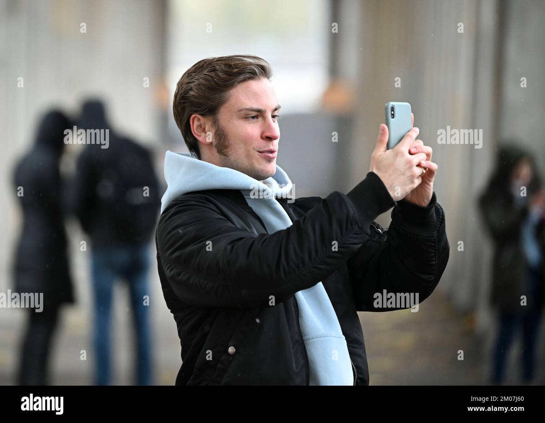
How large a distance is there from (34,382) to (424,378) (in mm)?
2454

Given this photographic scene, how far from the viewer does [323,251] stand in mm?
2641

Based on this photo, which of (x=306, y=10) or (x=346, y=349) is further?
(x=306, y=10)

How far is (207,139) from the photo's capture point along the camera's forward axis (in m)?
3.41

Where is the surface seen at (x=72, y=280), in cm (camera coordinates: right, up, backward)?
(-123, -42, -779)

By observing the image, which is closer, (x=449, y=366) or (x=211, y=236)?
(x=211, y=236)

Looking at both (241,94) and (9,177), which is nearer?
(241,94)

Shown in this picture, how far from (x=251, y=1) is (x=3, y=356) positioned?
9.05 ft

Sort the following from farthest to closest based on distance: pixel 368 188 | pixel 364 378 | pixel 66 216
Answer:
pixel 66 216 → pixel 364 378 → pixel 368 188

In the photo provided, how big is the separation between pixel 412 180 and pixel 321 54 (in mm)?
5525

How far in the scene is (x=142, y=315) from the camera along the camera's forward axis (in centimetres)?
795

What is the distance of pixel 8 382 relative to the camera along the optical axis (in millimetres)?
7941

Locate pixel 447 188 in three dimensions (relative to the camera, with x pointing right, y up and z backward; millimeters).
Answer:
(1131, 148, -8219)

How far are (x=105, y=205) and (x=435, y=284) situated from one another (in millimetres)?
4689

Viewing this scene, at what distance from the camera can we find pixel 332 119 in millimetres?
8141

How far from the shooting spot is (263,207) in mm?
3213

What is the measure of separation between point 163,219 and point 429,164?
2.17ft

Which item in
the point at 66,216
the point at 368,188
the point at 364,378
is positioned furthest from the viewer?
the point at 66,216

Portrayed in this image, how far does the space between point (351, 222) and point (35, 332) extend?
18.4 feet

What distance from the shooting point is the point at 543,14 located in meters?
8.13

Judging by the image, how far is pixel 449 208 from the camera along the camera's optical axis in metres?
8.20

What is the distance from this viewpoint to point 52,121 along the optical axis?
25.5 feet

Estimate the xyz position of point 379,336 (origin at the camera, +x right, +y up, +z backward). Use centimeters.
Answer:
(69, -80, -816)
